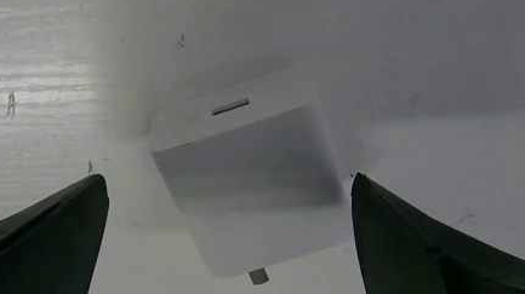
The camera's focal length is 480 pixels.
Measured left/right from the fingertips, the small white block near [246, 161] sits 0.006 m to the right.
